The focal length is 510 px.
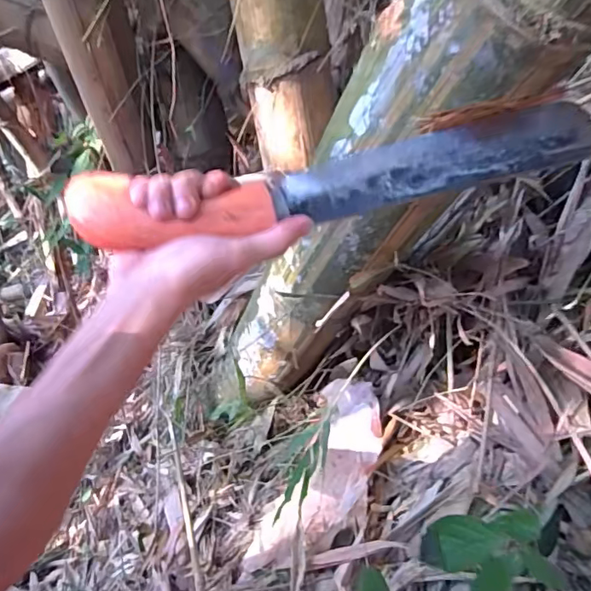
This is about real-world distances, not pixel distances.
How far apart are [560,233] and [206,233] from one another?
18.96 inches

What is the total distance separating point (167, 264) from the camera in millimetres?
358

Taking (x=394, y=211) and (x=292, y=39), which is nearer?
(x=394, y=211)

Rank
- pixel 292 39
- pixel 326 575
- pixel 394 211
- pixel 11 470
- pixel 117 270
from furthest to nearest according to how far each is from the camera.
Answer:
pixel 292 39
pixel 326 575
pixel 394 211
pixel 117 270
pixel 11 470

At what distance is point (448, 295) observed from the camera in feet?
2.114

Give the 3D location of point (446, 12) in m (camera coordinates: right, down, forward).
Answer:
(0.089, -0.169, 0.392)

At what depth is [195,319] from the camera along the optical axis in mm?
1055

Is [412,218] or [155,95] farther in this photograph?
[155,95]

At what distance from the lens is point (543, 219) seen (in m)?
0.730

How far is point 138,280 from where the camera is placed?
35.8cm

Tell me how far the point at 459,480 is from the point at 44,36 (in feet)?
4.733

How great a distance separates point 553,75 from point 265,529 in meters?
0.705

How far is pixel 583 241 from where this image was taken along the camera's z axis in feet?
2.194

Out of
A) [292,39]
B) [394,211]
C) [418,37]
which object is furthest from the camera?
[292,39]

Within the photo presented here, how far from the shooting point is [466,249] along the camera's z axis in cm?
67.7

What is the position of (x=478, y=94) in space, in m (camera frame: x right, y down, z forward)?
(0.118, -0.127, 0.414)

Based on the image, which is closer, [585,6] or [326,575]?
[585,6]

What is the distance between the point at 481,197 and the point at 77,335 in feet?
1.727

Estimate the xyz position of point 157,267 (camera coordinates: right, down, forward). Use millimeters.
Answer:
(-99, -15, 359)

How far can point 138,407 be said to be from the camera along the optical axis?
1568mm

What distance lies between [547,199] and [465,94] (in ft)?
1.173

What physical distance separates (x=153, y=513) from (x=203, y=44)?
96.5 cm

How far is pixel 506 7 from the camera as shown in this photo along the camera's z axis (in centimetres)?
37.1
